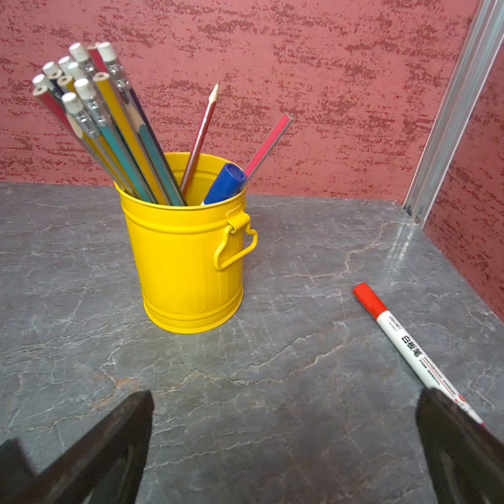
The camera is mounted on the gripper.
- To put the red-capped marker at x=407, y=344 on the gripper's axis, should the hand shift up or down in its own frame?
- down
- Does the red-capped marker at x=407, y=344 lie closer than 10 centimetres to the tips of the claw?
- no
